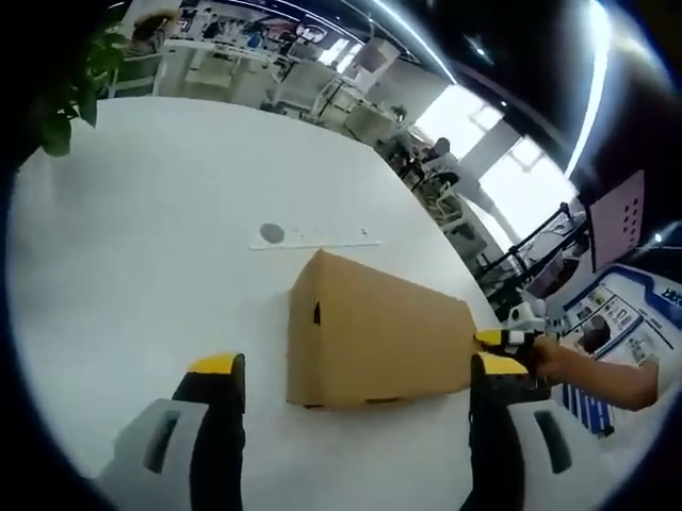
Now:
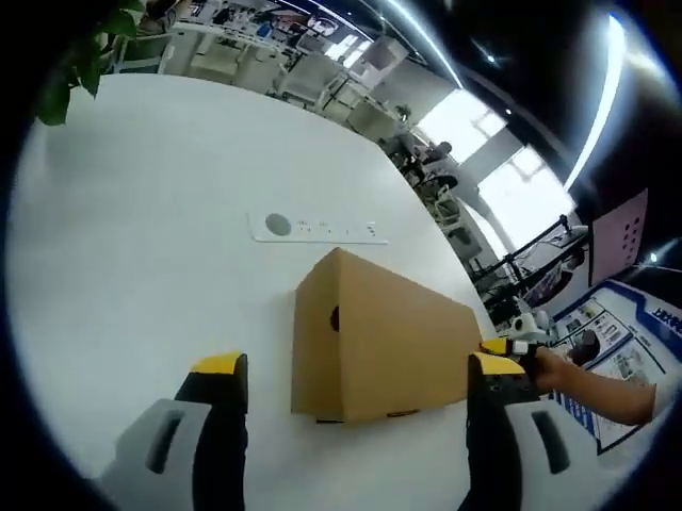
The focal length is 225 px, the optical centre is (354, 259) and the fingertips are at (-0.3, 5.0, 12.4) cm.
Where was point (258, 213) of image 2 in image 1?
[252, 224]
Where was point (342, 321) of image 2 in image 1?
[323, 314]
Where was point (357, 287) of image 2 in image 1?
[341, 286]
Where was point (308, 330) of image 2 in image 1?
[300, 327]
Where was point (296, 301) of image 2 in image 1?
[291, 301]
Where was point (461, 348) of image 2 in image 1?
[455, 341]
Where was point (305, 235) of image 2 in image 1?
[298, 242]
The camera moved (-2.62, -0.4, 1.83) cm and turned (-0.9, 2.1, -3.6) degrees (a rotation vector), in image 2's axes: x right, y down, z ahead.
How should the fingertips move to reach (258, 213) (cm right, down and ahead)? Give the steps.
Same point in image 1: (252, 224)
Lens distortion: small
Without the rotation = (252, 224) rotated by (0.9, -2.1, 3.6) degrees = (244, 213)
Disparity in x = 244 - 258 = -14 px
Pixels from centre = 244 - 354 = -110 px
Depth = (focal length * move right - pixels from centre * move ahead) / disparity = (225 * (-2.62) - (-110) * 1.83) / (-14) = (-589.5 - (-201.3)) / (-14) = -388.2 / (-14) = 27.7 cm
Right of the camera ≈ -12.8 cm
Down from the camera ≈ -6.1 cm
From the fingertips = (right, down, depth) - fingertips = (-12.8, -6.1, 27.7) - (-0.3, 5.0, 12.4) = (-12.5, -11.1, 15.3) cm
Between the fingers? no
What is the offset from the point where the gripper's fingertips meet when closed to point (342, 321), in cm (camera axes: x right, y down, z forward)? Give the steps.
Same point in image 1: (323, 314)
Lens distortion: small
Without the rotation = (323, 314) rotated by (0.9, -2.1, 3.6) degrees = (311, 308)
Disparity in x = 311 - 342 = -31 px
Pixels from centre = 311 - 354 = -43 px
Depth = (focal length * move right - pixels from centre * move ahead) / disparity = (225 * (-2.62) - (-43) * 1.83) / (-31) = (-589.5 - (-78.69)) / (-31) = -510.81 / (-31) = 16.5 cm
Right of the camera ≈ -0.9 cm
Down from the camera ≈ 4.7 cm
From the fingertips = (right, down, depth) - fingertips = (-0.9, 4.7, 16.5) - (-0.3, 5.0, 12.4) = (-0.6, -0.3, 4.1) cm
Between the fingers? no
